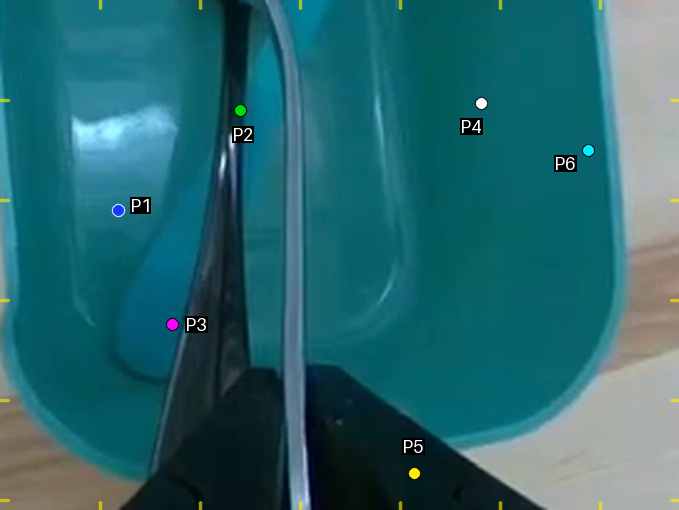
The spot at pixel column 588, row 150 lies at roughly 15cm from the camera.
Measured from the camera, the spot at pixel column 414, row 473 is 7cm away.
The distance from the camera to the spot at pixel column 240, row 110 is 15cm.
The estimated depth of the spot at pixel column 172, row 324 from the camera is 16cm.
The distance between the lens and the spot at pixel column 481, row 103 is 17cm.
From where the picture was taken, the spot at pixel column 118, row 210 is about 17cm away.
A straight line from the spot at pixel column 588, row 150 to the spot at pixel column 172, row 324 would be 9cm long.
